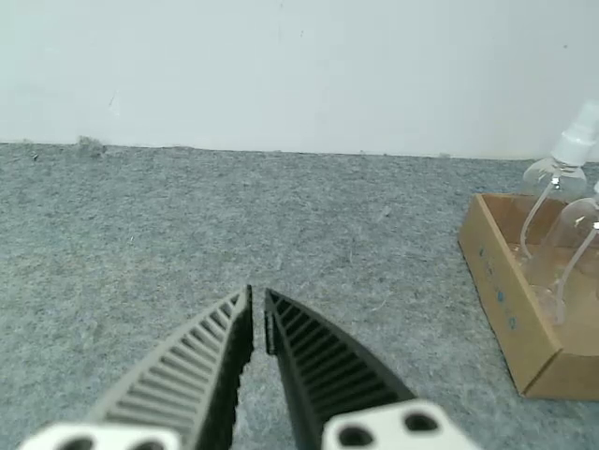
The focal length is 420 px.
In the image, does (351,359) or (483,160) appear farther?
(483,160)

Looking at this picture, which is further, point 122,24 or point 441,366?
point 122,24

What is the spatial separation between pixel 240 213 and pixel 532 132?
0.38 meters

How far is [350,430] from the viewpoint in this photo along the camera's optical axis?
0.239 feet

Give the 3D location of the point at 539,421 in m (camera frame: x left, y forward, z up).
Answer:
(-0.156, 0.272, -0.125)

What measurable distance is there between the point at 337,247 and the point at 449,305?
108 millimetres

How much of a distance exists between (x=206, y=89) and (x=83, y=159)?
164mm

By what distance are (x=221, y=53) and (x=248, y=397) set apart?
1.168 feet

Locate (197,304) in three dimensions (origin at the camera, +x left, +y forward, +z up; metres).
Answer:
(0.079, 0.331, -0.060)

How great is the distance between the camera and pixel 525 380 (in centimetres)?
27.6

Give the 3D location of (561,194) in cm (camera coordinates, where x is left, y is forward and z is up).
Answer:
(-20.0, 32.2, 2.5)

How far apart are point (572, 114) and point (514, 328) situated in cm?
35.4

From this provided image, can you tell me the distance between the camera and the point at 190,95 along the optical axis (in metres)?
0.49

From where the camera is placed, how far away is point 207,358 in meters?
0.10

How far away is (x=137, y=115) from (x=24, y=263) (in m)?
0.22

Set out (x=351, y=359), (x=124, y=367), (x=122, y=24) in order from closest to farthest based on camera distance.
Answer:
(x=351, y=359)
(x=124, y=367)
(x=122, y=24)

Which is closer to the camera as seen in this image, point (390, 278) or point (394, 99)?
point (390, 278)

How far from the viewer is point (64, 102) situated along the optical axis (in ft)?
1.61

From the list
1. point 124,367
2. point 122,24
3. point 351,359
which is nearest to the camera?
point 351,359

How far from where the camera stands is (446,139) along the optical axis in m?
0.53

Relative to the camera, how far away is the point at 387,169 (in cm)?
51.0

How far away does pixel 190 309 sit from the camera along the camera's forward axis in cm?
32.6

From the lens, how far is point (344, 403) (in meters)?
0.08
